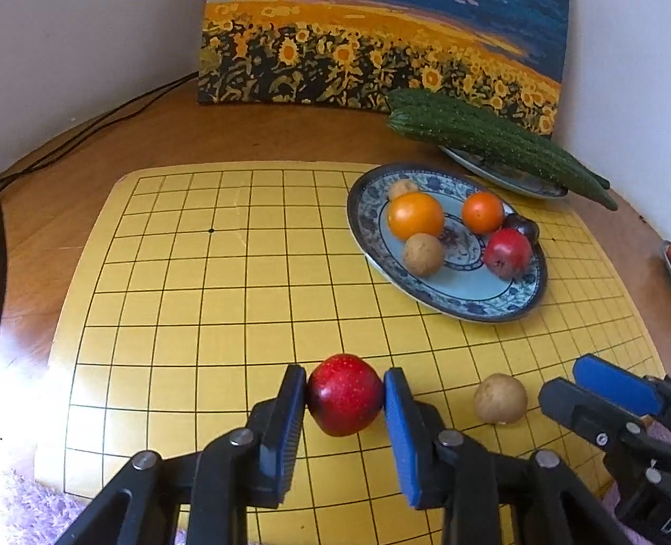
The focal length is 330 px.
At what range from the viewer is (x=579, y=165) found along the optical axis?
0.278 meters

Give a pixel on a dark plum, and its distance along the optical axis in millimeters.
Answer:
[523, 225], 201 millimeters

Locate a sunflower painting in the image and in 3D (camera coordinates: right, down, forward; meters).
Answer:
(382, 21), at (0.053, -0.298, 0.297)

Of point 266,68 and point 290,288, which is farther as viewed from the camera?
point 266,68

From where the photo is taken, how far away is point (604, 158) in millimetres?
407

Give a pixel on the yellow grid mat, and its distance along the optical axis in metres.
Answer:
(228, 270), 0.177 metres

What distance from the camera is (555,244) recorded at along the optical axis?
0.819 ft

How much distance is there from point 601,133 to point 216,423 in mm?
662

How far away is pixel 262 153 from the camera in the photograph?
0.268 m

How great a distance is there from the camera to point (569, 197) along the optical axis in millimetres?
328

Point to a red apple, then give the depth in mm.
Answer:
[345,394], 106 mm

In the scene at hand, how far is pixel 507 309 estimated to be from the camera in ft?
0.575

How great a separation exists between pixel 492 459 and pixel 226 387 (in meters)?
0.114

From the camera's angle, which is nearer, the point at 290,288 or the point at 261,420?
the point at 261,420

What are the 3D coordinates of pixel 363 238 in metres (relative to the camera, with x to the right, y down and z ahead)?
(0.016, -0.020, 0.190)

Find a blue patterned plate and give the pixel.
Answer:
[467,301]

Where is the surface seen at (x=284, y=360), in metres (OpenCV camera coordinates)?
(-0.024, 0.042, 0.149)

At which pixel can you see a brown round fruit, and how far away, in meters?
(501,398), 0.127 meters

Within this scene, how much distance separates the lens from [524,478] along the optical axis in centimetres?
6.0

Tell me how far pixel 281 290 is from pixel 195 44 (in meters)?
0.390

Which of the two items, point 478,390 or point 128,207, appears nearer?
point 478,390

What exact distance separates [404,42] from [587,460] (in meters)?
0.437

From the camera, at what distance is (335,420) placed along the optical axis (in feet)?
0.349
